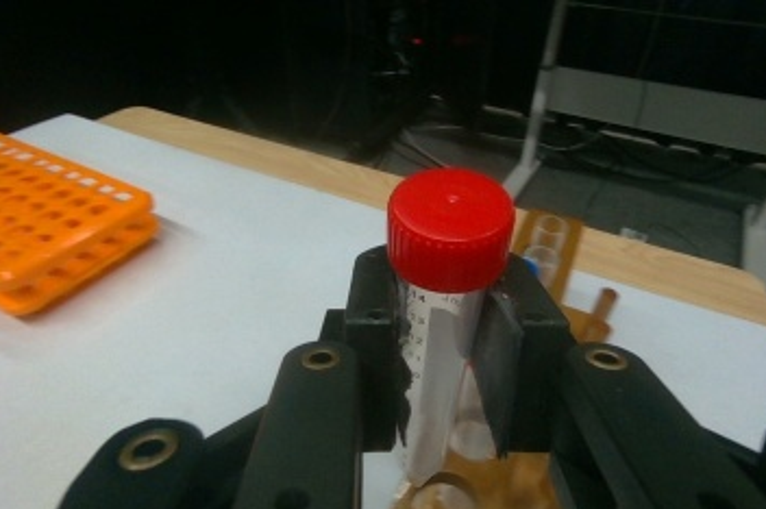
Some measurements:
Picture the camera frozen in place: which way must the orange rack at <35, 220> move to reach the horizontal centre of the image?

right

Which is it in the photo: is the red cap at <451, 209> to the left or to the right of the orange rack at <35, 220>?

right

Does moving the red cap at <451, 209> to where the orange rack at <35, 220> is mean moving it farther from the camera or closer to the camera?

farther

Based on the photo, is the red cap at <451, 209> narrow enough to grip with fingers that open to 1.3 inches?

Yes

